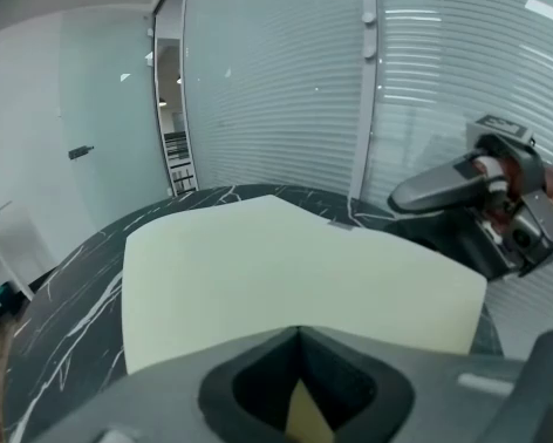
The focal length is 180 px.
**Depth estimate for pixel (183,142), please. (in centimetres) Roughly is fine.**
203 centimetres

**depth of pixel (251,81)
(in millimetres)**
595 millimetres

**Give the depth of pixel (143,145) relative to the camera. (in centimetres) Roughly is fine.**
149 centimetres

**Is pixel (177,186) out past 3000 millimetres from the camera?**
Nope

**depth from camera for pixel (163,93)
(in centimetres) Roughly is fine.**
209 centimetres

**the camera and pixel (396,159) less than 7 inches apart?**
Nope

